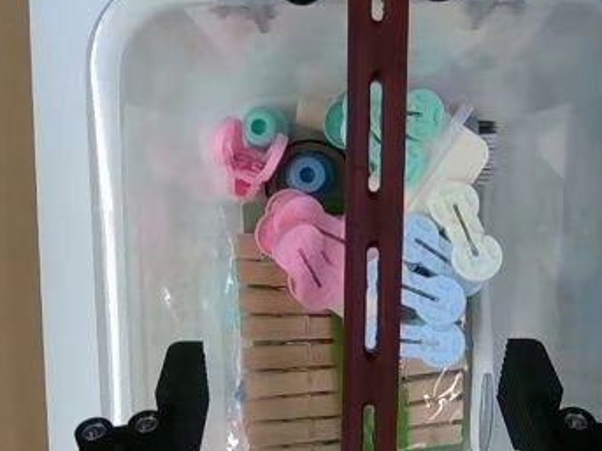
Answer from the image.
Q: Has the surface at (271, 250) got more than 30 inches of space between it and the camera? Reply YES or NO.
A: NO
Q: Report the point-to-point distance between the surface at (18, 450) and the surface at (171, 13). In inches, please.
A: 13.4
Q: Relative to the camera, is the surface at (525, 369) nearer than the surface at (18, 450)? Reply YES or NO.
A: YES
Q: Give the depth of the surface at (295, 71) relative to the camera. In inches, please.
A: 14.3
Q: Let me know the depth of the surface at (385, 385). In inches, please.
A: 8.8
